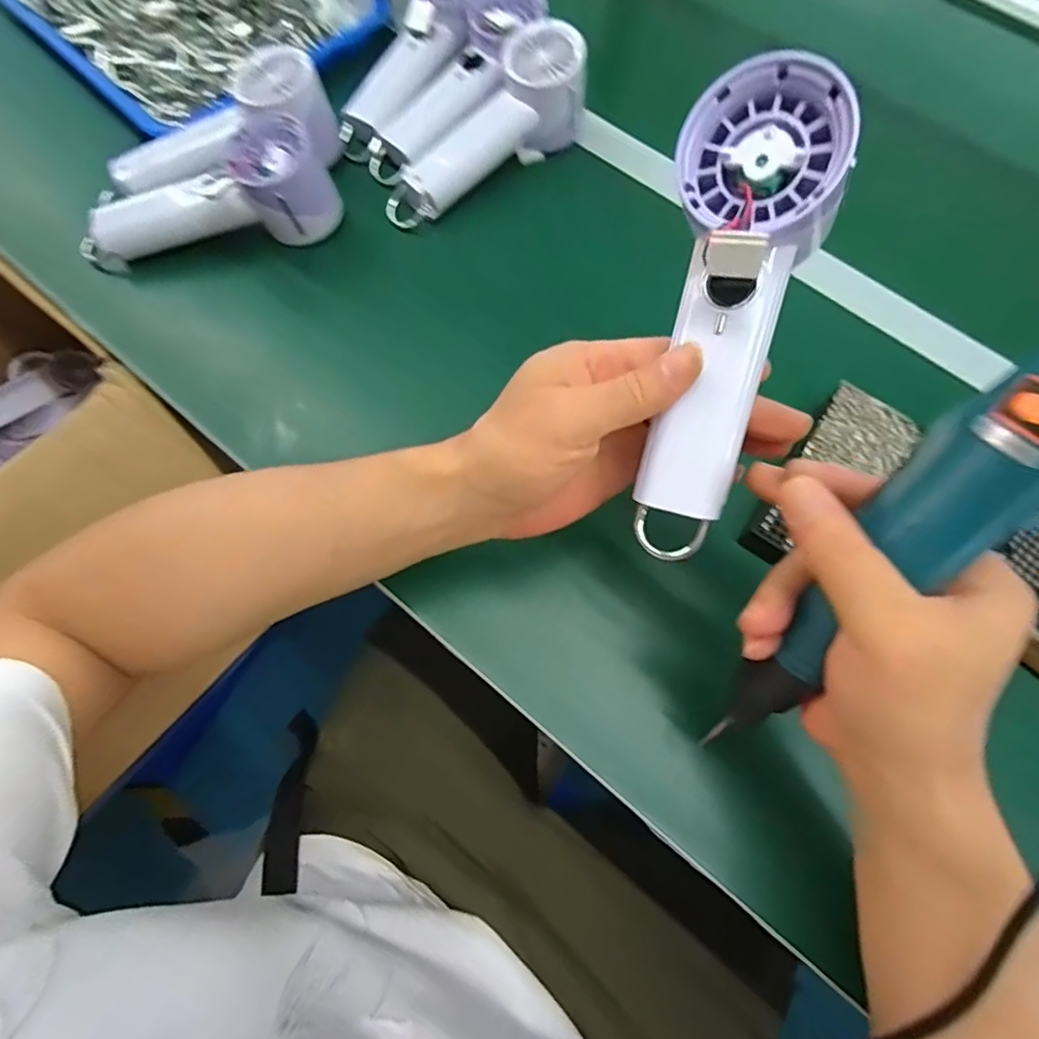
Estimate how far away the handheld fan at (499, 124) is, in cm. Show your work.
Edge pixels: (568, 22), (405, 230)
Actual size ≈ 21.7 cm
Size in the image = √((568 − 405)² + (230 − 22)²) = 264 px
Focal length ≈ 550 px
Depth = focal length × actual size ÷ size in the image = 550 × 21.7 ÷ 264 = 45.2 cm
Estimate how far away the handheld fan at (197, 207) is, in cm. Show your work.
Edge pixels: (82, 256), (306, 131)
Actual size ≈ 19.3 cm
Size in the image = √((306 − 82)² + (256 − 131)²) = 257 px
Depth = focal length × actual size ÷ size in the image = 550 × 19.3 ÷ 257 = 41.3 cm
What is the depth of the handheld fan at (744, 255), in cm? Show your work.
Edge pixels: (818, 54), (638, 544)
Actual size ≈ 21.6 cm
Size in the image = √((818 − 638)² + (544 − 54)²) = 522 px
Depth = focal length × actual size ÷ size in the image = 550 × 21.6 ÷ 522 = 22.8 cm
